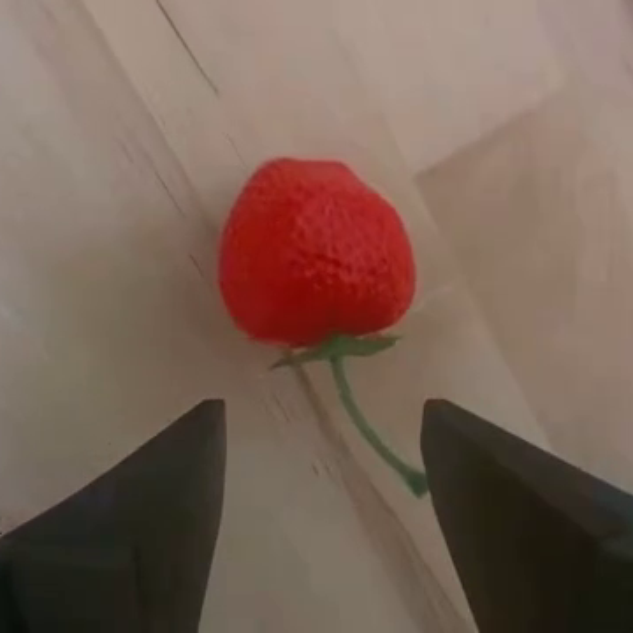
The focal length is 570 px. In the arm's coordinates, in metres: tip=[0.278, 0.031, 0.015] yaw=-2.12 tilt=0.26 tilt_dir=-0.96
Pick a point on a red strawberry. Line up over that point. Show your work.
Red strawberry: at (315, 250)
Spot straight below the gripper: (308, 384)
Error right in the image ≈ -0.004 m
Error up in the image ≈ 0.032 m
Image right, in the arm's axes = (cos(yaw), sin(yaw)) = (cos(-2.12), sin(-2.12)) = (-0.522, -0.853)
Image up, in the arm's axes = (-sin(yaw), cos(yaw)) = (0.853, -0.522)
Move = error right * image right + error up * image up = -0.004 * (-0.522, -0.853) + 0.032 * (0.853, -0.522) = (0.029, -0.013) m
Target = tip + move = (0.278, 0.031) + (0.029, -0.013) = (0.307, 0.018) m
Length of the move = sqrt(0.029^2 + (-0.013)^2) = 0.032 m
Lined up already (within 0.02 m)? 0.032 >= 0.02, so no
